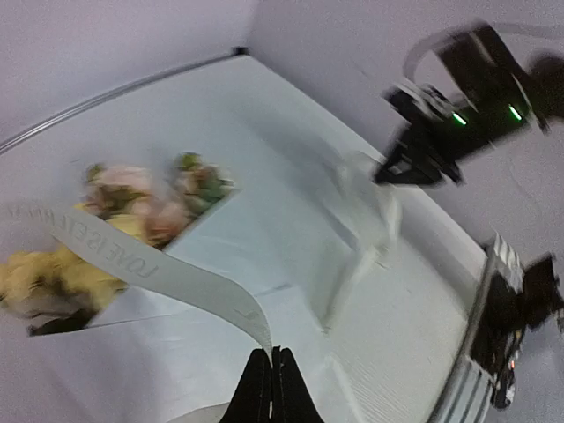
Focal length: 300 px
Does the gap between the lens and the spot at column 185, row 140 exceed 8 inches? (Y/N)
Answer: Y
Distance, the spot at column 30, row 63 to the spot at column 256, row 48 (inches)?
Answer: approx. 20.5 inches
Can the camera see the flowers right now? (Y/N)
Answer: Y
